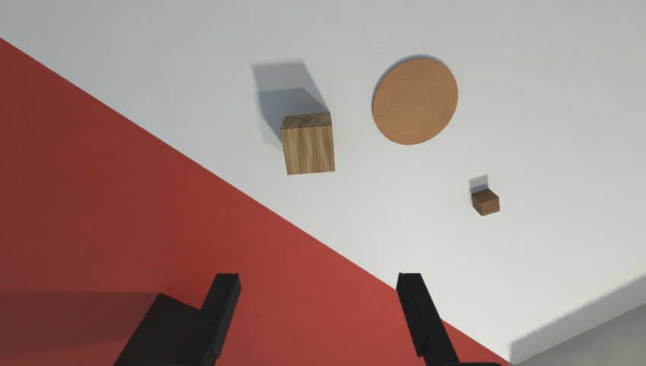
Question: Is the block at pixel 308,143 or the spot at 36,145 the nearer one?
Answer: The block at pixel 308,143

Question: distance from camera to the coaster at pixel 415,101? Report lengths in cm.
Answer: 31.7 cm

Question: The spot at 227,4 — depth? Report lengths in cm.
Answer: 27.1 cm

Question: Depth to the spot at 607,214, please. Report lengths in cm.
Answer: 40.8 cm

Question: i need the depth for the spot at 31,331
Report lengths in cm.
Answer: 160.3 cm

